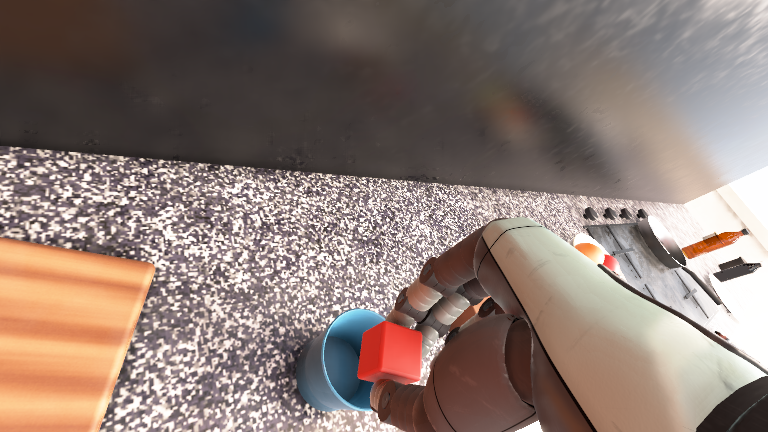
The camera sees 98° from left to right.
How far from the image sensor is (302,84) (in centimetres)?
43.0

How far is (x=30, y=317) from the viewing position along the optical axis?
0.303 meters

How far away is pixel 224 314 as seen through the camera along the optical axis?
0.411m

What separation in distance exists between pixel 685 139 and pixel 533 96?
929 millimetres

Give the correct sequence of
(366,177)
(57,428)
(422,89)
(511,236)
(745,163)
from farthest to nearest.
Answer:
(745,163), (366,177), (422,89), (57,428), (511,236)

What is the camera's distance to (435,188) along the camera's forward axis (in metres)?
0.808

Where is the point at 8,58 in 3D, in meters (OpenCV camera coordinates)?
(-0.338, -0.142, 0.301)

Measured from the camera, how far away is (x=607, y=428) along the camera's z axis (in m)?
0.060

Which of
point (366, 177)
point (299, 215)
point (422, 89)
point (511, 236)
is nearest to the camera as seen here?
point (511, 236)

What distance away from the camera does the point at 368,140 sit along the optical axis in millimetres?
580

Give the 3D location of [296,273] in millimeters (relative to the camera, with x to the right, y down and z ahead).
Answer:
(-129, 85, 492)

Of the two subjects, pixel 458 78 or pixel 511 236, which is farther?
pixel 458 78

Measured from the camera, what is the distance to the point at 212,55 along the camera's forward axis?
1.177 feet

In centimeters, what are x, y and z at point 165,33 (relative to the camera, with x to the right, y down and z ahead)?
(-21.2, -17.7, 32.5)

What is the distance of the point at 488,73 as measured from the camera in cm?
52.7

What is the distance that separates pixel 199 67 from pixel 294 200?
9.48 inches

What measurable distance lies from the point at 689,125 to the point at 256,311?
1.334 meters

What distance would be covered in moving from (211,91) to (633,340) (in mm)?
451

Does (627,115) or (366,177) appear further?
(627,115)

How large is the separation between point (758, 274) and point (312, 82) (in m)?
3.653

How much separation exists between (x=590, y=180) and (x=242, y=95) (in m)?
1.231

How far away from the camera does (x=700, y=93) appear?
0.855 meters

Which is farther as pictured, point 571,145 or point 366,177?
point 571,145
